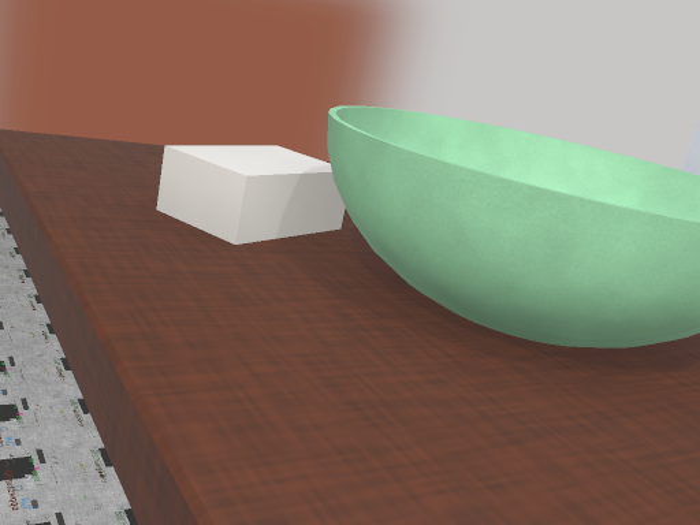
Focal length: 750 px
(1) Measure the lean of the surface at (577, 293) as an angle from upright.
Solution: 34 deg
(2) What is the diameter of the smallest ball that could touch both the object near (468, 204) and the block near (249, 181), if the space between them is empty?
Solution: 1.8 centimetres
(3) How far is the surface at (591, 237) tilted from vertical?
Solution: 9 deg
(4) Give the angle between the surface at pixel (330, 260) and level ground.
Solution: 0 deg
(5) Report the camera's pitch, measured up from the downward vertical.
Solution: 73 deg
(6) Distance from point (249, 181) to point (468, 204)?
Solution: 12.4 centimetres
